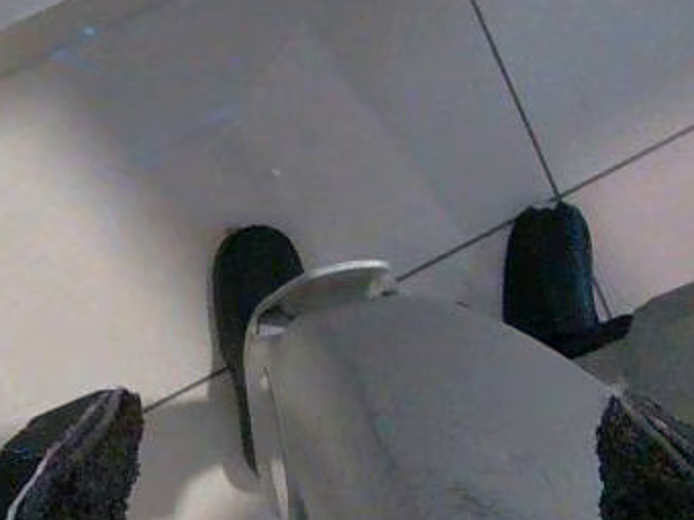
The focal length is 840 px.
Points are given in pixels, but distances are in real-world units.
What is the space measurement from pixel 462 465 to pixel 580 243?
0.527 metres

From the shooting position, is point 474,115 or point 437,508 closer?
point 437,508

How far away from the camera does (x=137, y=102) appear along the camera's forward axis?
0.583 metres

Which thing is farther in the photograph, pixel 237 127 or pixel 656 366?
pixel 237 127

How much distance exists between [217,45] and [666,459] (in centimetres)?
54.8

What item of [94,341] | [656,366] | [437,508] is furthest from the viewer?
[94,341]

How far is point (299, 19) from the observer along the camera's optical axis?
0.622 m

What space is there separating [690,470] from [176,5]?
22.01 inches

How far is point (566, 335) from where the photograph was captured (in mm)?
610

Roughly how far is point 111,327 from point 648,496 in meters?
0.521

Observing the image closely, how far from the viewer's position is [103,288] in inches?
22.66

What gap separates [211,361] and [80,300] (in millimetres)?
104

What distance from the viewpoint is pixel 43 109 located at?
565 millimetres

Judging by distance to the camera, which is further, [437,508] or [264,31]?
[264,31]

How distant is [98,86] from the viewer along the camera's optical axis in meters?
0.575

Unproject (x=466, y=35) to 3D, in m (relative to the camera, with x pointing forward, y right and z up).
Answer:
(0.661, 0.090, 0.173)

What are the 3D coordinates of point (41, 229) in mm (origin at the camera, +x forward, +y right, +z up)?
(564, -214, 22)

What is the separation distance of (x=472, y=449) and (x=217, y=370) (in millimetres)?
467

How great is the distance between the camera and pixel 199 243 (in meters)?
0.595

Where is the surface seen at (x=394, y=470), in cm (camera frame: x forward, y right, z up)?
(15.3, 0.8, -3.8)

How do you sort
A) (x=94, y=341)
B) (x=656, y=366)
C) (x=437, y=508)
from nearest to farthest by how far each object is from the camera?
1. (x=437, y=508)
2. (x=656, y=366)
3. (x=94, y=341)

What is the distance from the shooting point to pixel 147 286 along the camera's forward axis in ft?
1.915

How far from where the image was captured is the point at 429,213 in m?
0.651
